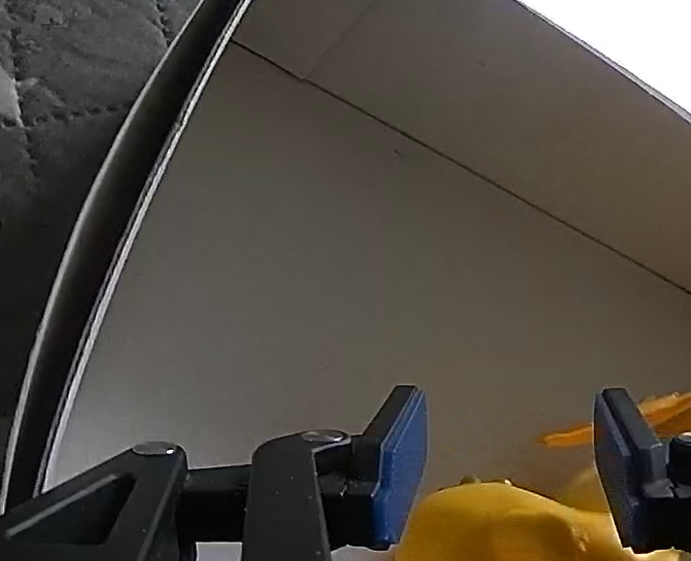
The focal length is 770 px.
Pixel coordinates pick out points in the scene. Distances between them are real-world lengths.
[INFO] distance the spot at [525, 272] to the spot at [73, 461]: 165mm
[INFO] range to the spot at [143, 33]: 237mm
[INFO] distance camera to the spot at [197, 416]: 189mm
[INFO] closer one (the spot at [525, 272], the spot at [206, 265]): the spot at [206, 265]
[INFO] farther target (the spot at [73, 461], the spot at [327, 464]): the spot at [73, 461]
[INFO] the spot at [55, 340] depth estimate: 113mm
